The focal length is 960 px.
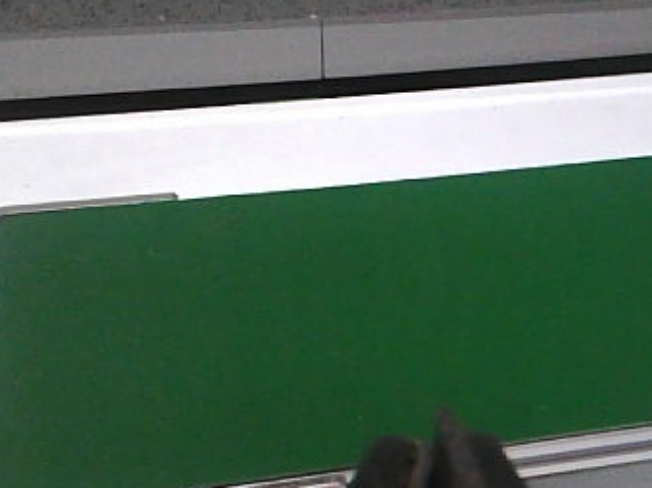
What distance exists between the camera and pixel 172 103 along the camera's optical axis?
60.5 cm

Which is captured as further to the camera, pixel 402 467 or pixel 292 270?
pixel 292 270

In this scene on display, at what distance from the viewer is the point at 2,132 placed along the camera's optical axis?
585mm

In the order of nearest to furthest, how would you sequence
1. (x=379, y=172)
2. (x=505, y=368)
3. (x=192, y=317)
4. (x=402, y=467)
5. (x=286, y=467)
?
1. (x=402, y=467)
2. (x=286, y=467)
3. (x=505, y=368)
4. (x=192, y=317)
5. (x=379, y=172)

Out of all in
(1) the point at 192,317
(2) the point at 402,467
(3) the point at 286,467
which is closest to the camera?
(2) the point at 402,467

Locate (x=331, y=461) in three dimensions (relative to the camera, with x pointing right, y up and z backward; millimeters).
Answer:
(2, -75, -330)

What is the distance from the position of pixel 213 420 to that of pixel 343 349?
55 millimetres

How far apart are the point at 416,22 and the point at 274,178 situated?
13.1 centimetres

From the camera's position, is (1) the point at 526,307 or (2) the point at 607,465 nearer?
(2) the point at 607,465

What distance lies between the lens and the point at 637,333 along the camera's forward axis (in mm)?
366

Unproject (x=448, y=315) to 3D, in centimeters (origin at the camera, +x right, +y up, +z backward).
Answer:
(4.8, -2.8, -37.7)

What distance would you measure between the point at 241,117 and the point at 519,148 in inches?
6.61

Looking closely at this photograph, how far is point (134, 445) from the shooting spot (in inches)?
13.30

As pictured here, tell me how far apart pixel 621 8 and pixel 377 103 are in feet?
0.530

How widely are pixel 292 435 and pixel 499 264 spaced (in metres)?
0.117

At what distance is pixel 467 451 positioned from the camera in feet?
0.356

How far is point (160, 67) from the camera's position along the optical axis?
58.6 centimetres

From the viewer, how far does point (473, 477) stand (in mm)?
101

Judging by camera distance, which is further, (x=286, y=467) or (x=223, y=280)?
(x=223, y=280)

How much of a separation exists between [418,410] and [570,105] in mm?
317

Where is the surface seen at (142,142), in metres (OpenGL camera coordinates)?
(-0.105, 0.058, -0.577)

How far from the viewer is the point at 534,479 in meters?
0.345

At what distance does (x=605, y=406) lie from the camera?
0.342m
